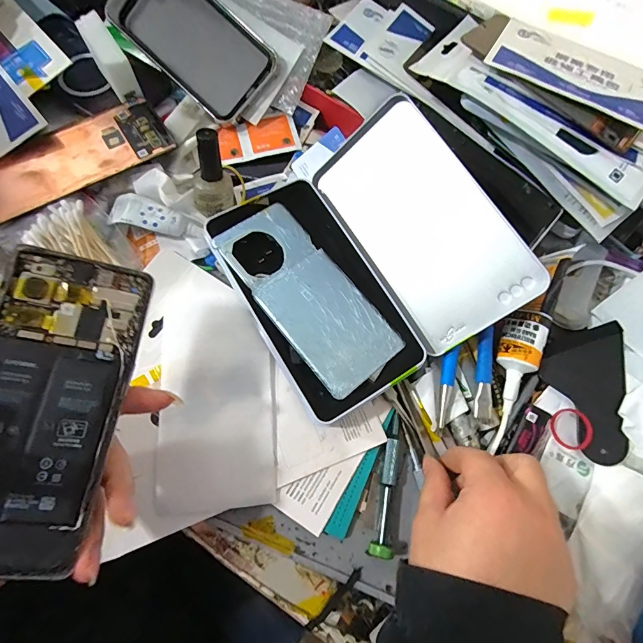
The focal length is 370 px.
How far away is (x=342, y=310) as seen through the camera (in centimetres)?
29.1

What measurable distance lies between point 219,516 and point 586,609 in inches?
10.12

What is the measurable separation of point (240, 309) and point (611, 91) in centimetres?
33.7

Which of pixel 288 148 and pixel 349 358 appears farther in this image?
pixel 288 148

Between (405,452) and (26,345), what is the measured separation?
26.3 centimetres

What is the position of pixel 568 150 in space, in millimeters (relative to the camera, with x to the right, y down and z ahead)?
(189, -131, 286)

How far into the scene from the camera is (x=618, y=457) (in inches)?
11.14

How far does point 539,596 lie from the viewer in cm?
18.5

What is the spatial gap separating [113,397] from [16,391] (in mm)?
44

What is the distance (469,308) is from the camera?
0.954 feet

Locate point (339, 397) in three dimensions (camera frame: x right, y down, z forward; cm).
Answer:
(1.3, 5.6, 27.2)

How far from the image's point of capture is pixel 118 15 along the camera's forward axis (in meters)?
0.367

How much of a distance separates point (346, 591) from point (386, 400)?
138 millimetres

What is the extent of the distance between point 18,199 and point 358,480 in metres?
0.346

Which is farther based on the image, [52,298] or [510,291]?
[510,291]

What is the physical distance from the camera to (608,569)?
9.95 inches

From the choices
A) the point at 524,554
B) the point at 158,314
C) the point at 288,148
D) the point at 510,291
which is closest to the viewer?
the point at 524,554

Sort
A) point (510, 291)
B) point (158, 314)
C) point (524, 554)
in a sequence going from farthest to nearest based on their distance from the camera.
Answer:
point (158, 314) > point (510, 291) > point (524, 554)

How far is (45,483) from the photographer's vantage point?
0.612 ft

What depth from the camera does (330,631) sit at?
263mm

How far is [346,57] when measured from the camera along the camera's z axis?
1.163 ft

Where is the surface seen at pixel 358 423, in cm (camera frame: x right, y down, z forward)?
(2.9, 8.0, 29.3)

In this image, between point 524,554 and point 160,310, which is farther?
point 160,310
